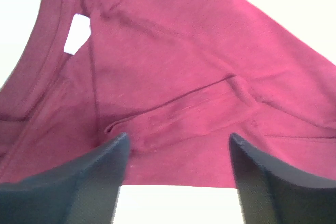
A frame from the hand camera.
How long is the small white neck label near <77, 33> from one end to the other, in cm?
3.6 centimeters.

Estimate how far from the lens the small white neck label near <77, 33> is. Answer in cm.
19.4 centimeters.

